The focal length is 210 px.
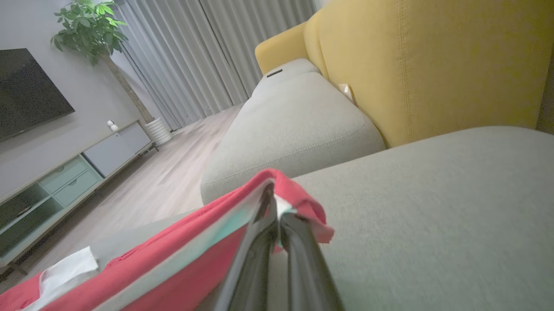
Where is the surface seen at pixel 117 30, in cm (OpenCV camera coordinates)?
(-213.2, -189.6, 272.5)

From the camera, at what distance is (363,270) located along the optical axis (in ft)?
0.67

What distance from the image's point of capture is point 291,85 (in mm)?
1206

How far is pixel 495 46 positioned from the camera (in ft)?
1.19

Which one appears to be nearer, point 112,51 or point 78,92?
point 78,92

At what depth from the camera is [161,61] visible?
3.47 metres

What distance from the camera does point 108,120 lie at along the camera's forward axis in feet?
9.30

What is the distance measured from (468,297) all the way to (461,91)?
420 millimetres

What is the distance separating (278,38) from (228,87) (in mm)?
1469

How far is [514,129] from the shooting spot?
0.31 metres

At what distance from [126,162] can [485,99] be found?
119.58 inches

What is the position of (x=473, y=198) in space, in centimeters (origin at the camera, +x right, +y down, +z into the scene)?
(21.3, 2.8, 22.4)

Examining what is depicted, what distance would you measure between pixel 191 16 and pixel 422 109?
3827 millimetres

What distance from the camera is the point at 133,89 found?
3.39 meters

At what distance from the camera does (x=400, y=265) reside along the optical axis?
0.20 metres

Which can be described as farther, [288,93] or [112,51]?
[112,51]

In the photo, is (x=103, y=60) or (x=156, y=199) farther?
(x=103, y=60)

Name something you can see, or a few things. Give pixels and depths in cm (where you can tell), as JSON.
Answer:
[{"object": "TV cabinet", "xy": [65, 181], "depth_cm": 184.5}, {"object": "red hem", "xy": [298, 199]}]
